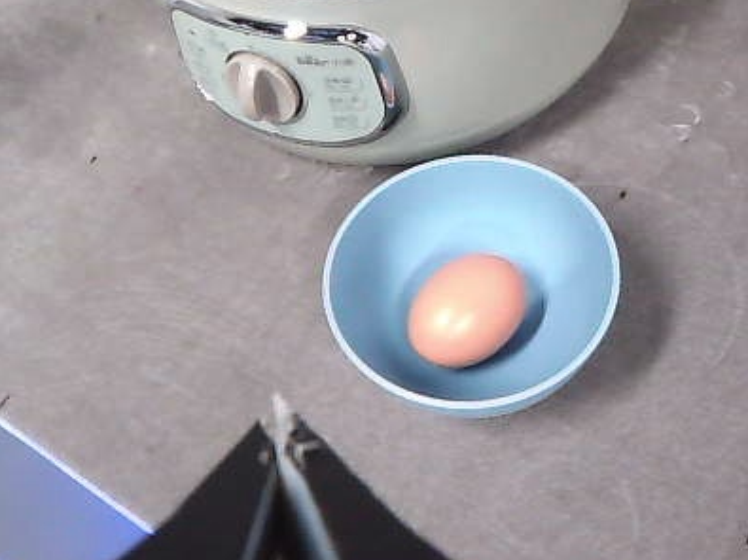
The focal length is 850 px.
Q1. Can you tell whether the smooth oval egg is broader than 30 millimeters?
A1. Yep

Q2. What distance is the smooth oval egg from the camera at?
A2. The camera is separated from the smooth oval egg by 363 millimeters.

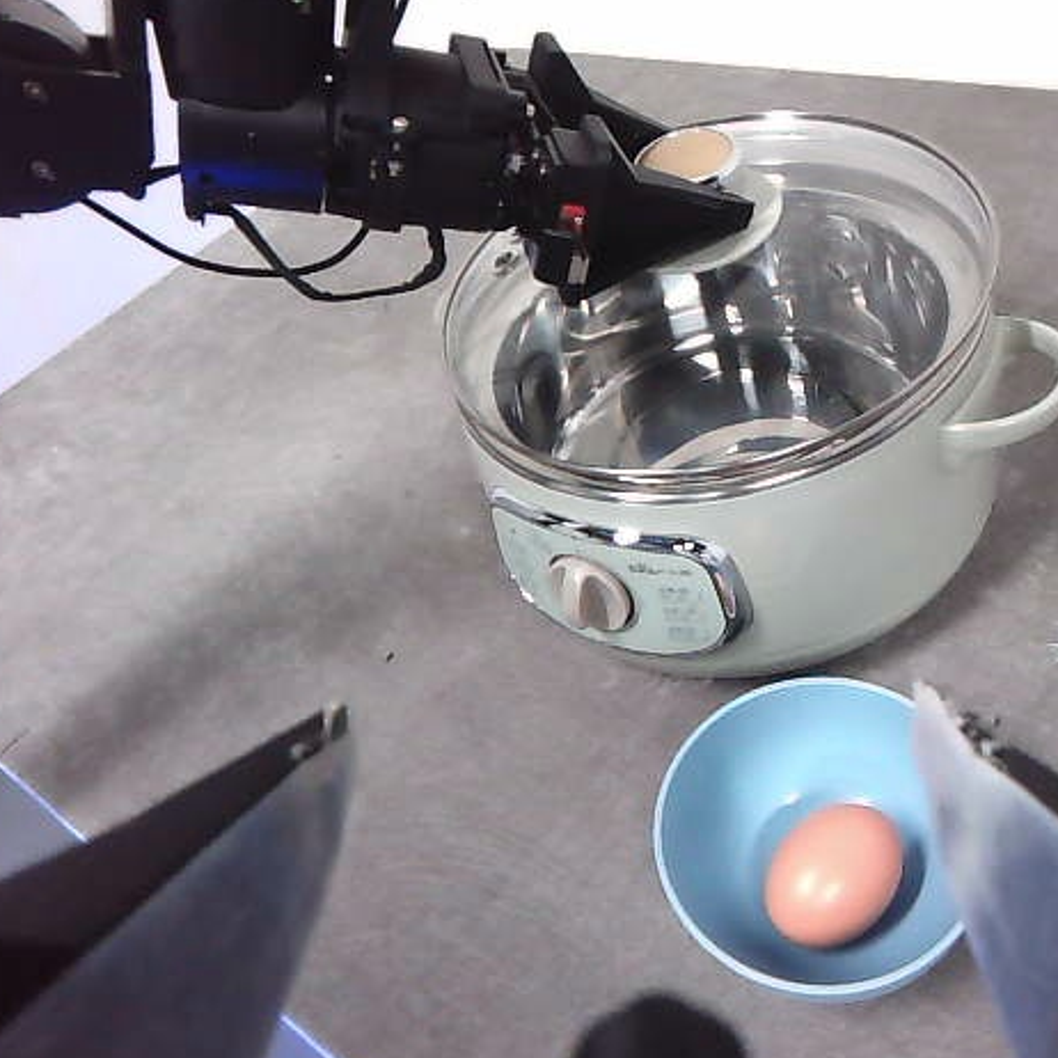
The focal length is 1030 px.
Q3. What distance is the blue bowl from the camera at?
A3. The camera is separated from the blue bowl by 416 millimeters.

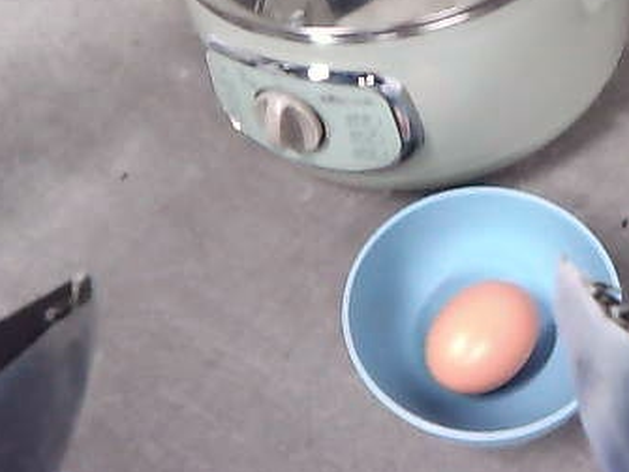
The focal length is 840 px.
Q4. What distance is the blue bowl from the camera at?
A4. The camera is separated from the blue bowl by 414 millimeters.

